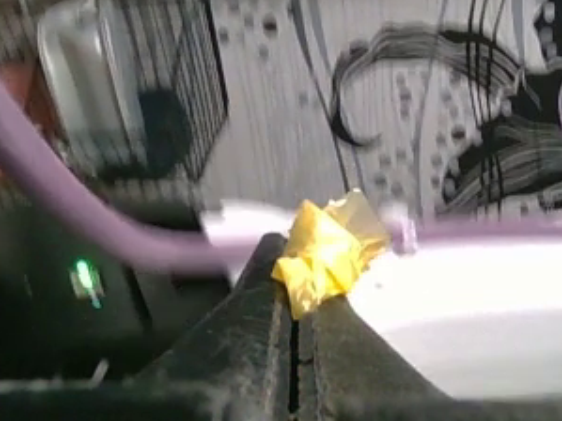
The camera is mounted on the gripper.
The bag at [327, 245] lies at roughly 13.5 centimeters from the camera.
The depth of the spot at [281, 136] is 74.6 centimeters.
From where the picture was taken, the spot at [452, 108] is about 69.5 centimeters away.
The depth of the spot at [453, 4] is 63.6 centimeters.
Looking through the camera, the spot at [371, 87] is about 69.7 centimeters away.
